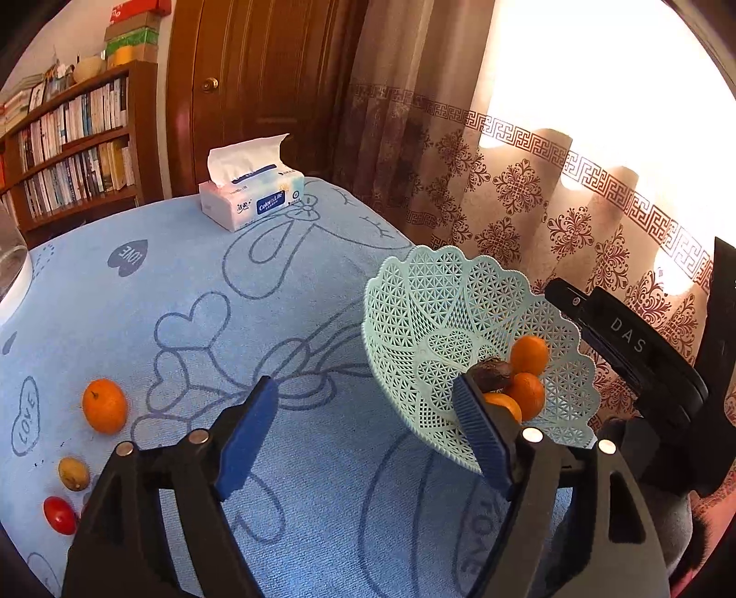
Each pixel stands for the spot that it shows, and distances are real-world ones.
The distance from pixel (248, 532) to pixel (469, 215) is seventy-one centimetres.
The distance from pixel (497, 243) to pixel (415, 173) is thirty-nine centimetres.
The distance from pixel (468, 266) to pixel (480, 482) is twenty centimetres.
In this image, the depth of pixel (523, 204) is roughly fifty-nine centimetres.
